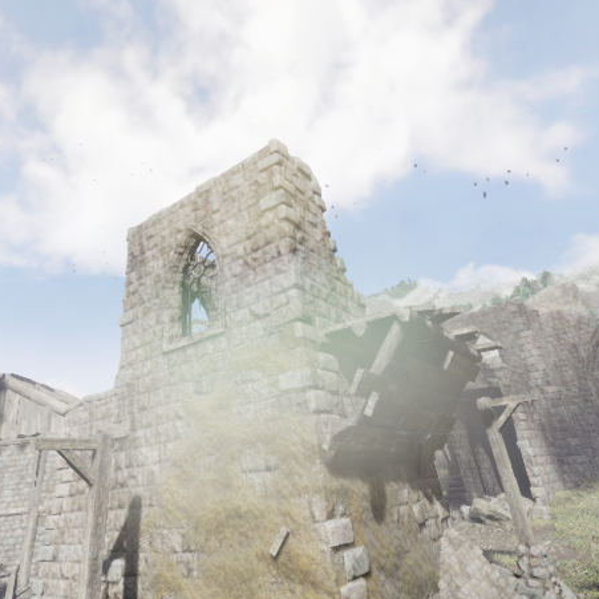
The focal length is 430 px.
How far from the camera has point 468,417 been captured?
27.1 meters

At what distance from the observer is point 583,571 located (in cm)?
1317

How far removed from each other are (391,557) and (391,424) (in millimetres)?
2330

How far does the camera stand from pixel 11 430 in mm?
19666

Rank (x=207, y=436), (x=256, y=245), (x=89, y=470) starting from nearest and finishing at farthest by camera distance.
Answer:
(x=89, y=470) < (x=207, y=436) < (x=256, y=245)

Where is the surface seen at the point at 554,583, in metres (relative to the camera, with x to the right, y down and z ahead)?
(5.96, 6.66, 11.58)

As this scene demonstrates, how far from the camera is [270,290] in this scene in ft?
30.4

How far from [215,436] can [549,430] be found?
24334mm

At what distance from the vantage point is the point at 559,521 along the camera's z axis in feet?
58.6

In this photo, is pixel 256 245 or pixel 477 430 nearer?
pixel 256 245

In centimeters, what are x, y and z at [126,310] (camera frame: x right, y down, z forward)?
(-509, 30, 1211)

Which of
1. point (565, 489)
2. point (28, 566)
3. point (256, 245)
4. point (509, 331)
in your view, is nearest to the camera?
point (256, 245)

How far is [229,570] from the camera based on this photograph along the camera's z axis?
814cm

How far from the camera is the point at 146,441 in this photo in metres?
10.2

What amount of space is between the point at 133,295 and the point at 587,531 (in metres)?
17.6

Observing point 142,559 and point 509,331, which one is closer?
point 142,559

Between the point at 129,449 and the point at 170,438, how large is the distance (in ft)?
4.90

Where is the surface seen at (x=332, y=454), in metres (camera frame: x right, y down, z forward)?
(0.55, 2.76, 8.13)

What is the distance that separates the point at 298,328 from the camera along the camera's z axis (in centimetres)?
856

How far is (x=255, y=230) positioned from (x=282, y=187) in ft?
3.91

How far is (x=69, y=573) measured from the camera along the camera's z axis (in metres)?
12.5

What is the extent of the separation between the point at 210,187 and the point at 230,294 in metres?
3.42

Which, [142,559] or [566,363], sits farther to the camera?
[566,363]
